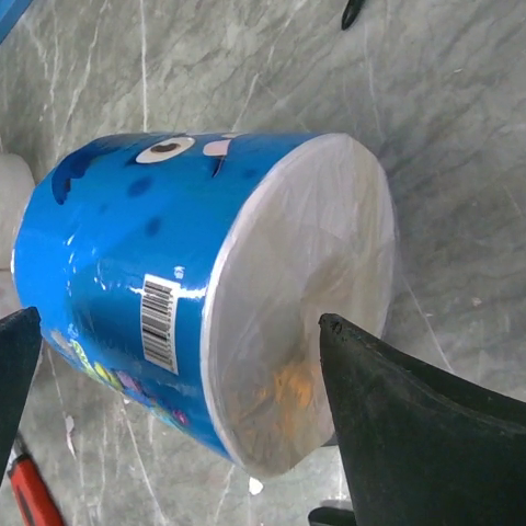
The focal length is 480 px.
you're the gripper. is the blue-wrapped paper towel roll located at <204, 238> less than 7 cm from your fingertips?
Yes
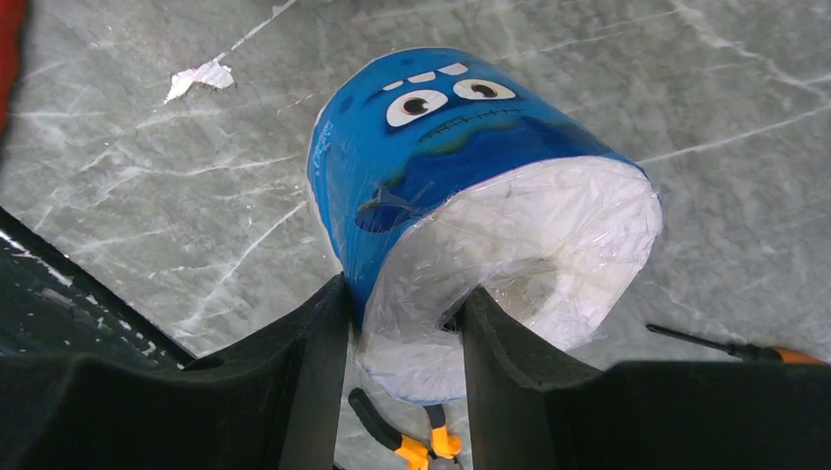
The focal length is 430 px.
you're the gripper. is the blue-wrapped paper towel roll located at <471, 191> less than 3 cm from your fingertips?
No
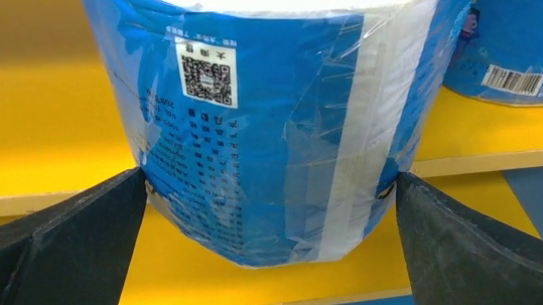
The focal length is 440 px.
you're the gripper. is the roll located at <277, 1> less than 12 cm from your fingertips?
Yes
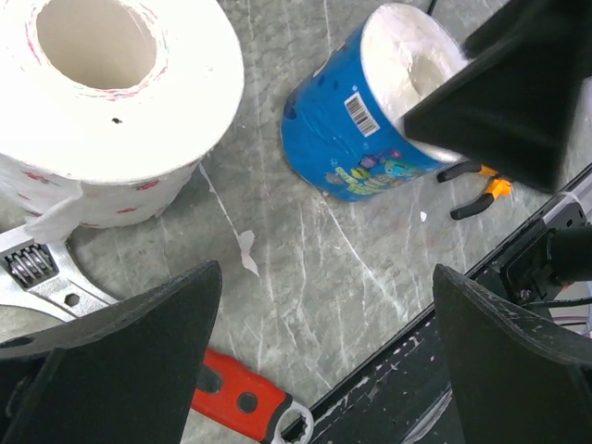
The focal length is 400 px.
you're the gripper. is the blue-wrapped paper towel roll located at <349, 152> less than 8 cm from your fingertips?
No
